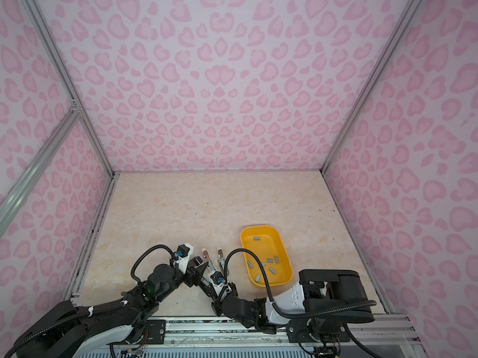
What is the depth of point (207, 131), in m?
1.080
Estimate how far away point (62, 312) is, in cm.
45.7
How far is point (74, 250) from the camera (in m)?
0.957
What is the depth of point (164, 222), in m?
1.036
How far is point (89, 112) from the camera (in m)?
0.994
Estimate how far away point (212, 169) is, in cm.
126.2
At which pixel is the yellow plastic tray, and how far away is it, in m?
(266, 242), 0.962 m
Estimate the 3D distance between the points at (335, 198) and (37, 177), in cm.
130.0
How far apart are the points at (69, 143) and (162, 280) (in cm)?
70.8
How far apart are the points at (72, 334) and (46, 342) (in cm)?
5.5
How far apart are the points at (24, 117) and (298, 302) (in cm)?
93.3
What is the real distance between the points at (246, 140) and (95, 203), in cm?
82.6
